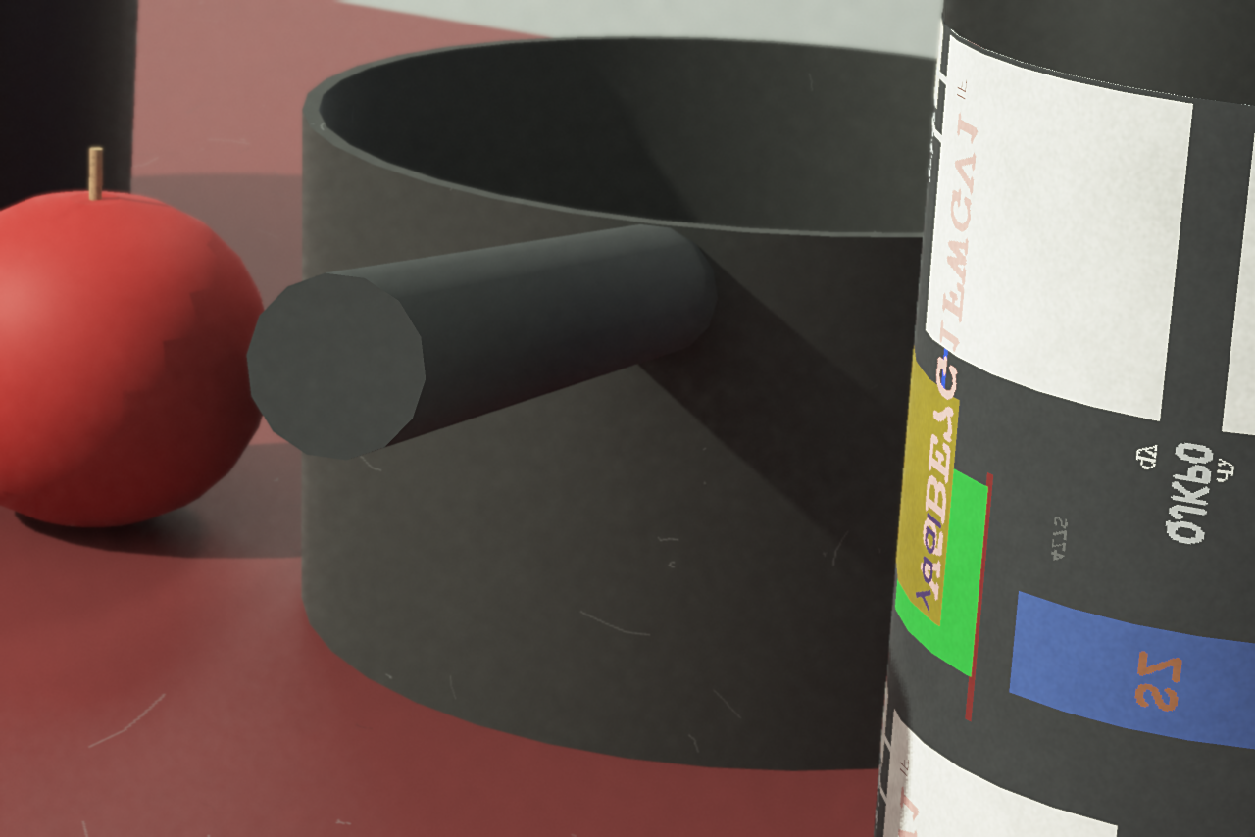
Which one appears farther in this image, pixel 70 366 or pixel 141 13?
pixel 141 13

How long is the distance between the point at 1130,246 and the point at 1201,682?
0.168 feet

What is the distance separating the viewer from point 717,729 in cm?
58.8

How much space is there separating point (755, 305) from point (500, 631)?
7.7 cm

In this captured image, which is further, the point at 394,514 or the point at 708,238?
the point at 394,514

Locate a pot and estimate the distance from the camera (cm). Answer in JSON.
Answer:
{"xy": [644, 488], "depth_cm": 57.6}

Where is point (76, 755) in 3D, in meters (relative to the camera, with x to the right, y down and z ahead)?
(-0.093, 0.057, 0.580)

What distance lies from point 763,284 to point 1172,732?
17.9cm

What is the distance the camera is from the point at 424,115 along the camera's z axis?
0.691m

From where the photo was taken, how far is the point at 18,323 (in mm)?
657

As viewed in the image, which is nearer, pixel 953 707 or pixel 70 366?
pixel 953 707

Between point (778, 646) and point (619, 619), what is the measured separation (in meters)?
0.027

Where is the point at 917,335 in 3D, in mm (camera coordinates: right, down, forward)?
(36, -10, 428)

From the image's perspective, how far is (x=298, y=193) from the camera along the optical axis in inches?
38.32

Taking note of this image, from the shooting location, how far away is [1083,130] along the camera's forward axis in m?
0.388

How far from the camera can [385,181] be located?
1.936 feet

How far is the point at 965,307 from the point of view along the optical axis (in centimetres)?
40.8

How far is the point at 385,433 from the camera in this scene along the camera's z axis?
402 millimetres
